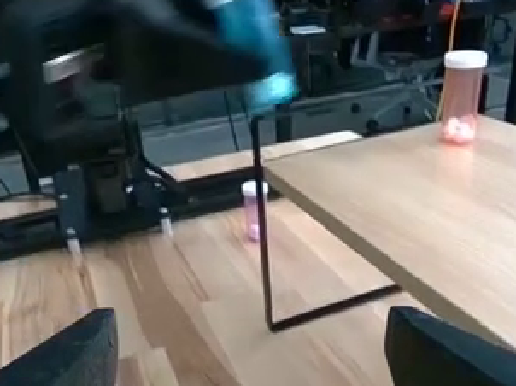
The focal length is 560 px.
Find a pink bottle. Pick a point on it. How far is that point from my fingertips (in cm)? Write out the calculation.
Where the fingertips would meet: pixel (261, 327), depth: about 10.9 cm
Pink bottle: pixel (463, 62), depth: about 37.7 cm
Ahead = object depth - fingertip depth = 37.7 - 10.9 = 26.8 cm
Right of the fingertips: about 16.4 cm
Down from the fingertips: about -13.5 cm
Straight-line distance = sqrt(ahead^2 + right^2 + down^2) = sqrt(26.8^2 + 16.4^2 + (-13.5)^2) = 34.2 cm
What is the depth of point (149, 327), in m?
0.484
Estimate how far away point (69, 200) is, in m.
0.668
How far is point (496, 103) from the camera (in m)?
3.316
